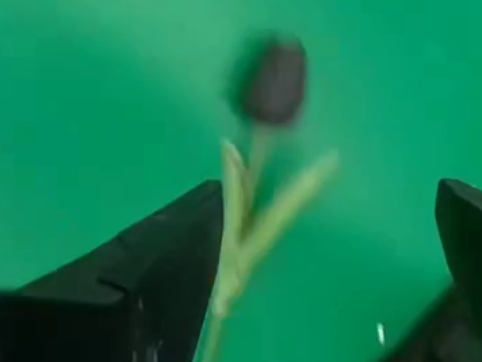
How far left/right must the TCP travel to sit in line with the black tulip (inches)?
About 0.8 inches to the left.
How far to go forward till I'm level with the black tulip (inches)?
Close to 5.0 inches.
